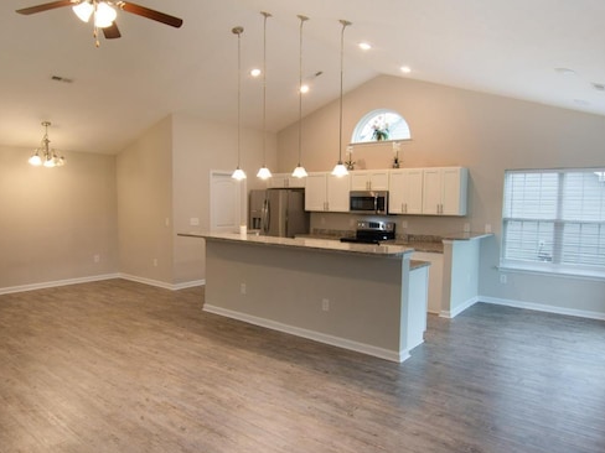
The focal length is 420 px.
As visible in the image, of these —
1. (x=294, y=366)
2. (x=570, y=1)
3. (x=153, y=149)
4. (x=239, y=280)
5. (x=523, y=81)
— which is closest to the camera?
(x=570, y=1)

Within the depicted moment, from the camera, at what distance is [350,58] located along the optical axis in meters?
6.60

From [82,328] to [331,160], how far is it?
5114 mm

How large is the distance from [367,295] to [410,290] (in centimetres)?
45

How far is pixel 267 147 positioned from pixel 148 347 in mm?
5399

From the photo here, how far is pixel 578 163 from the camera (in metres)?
5.78

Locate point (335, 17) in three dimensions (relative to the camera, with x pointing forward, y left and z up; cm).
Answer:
(443, -35, 218)

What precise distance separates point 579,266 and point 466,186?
6.35 ft

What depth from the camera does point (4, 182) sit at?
7.02 metres

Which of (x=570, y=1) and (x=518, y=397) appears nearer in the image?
(x=570, y=1)

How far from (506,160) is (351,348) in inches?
153

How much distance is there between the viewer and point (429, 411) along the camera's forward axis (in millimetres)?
3141

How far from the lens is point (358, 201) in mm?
7292

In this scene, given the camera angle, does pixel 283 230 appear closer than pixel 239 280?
No

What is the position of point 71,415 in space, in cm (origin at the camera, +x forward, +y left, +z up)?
(308, 169, -139)

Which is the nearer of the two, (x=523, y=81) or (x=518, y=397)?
(x=518, y=397)

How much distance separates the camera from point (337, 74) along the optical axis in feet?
23.4

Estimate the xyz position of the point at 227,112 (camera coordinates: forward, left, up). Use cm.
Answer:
(767, 136, 208)

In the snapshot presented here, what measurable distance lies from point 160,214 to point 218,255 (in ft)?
7.41

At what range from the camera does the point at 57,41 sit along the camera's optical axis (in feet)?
15.4

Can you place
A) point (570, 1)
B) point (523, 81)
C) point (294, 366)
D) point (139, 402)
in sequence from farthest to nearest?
1. point (523, 81)
2. point (294, 366)
3. point (139, 402)
4. point (570, 1)

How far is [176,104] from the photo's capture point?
6948 mm

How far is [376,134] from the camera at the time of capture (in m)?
7.61
